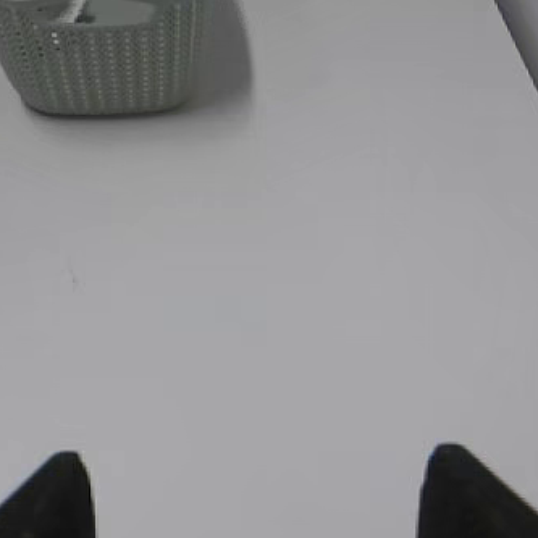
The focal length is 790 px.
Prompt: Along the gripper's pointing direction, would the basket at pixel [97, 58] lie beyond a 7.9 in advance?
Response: yes

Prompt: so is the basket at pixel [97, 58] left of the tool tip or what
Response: yes

